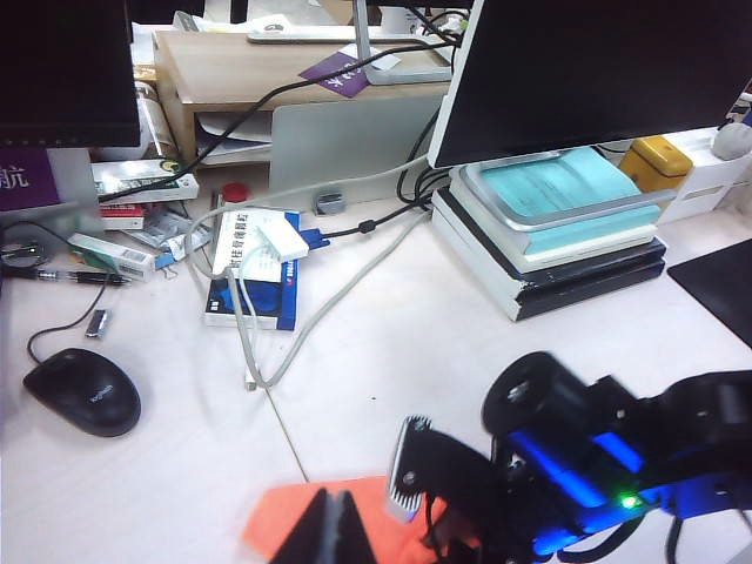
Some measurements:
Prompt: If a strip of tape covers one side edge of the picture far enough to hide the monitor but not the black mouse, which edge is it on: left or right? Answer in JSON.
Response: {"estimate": "right"}

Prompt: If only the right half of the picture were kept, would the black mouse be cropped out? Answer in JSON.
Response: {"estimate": "yes"}

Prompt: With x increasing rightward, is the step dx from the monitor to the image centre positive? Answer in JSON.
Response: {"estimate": "no"}

